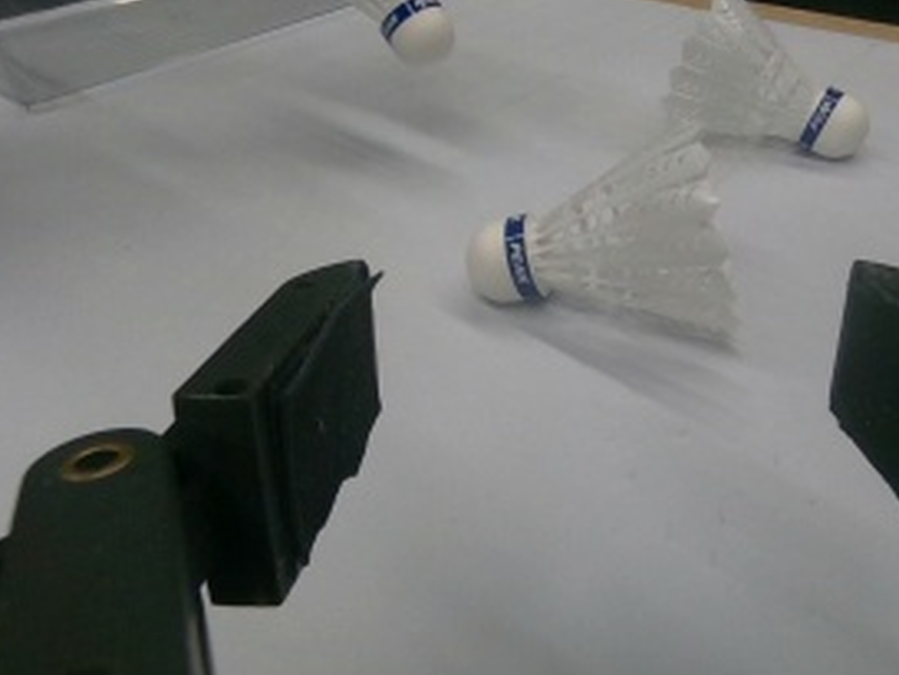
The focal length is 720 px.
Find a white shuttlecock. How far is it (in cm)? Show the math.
Pixel: (745, 93)
Edges: (688, 39), (816, 154)
Apparent size = √((816 - 688)² + (154 - 39)²) = 172 px
Real size ≈ 7.0 cm
Depth = focal length · real size / apparent size = 720 · 7.0 / 172 = 29.3 cm
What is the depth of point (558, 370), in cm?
20.1
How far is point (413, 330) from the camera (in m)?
0.216
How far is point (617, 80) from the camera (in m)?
0.371
